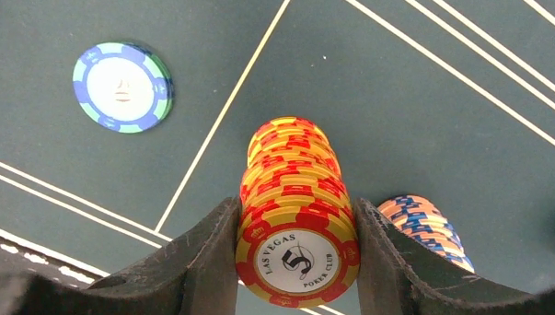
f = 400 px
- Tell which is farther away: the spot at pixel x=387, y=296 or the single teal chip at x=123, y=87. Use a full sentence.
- Measured from the camera, the farther of the spot at pixel x=387, y=296 and the single teal chip at x=123, y=87 is the single teal chip at x=123, y=87.
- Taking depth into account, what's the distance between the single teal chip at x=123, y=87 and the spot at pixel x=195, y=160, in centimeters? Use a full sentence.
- A string stretched from the single teal chip at x=123, y=87 to the spot at pixel x=195, y=160 would measure 5 cm.
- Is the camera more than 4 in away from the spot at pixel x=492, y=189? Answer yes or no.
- yes
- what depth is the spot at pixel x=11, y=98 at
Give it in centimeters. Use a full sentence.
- From the lens, the spot at pixel x=11, y=98 is about 19 cm away.
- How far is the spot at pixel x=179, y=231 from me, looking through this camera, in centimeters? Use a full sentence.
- The spot at pixel x=179, y=231 is at a depth of 22 cm.
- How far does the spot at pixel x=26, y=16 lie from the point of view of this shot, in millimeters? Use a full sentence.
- In camera coordinates, the spot at pixel x=26, y=16 has a depth of 169 mm.
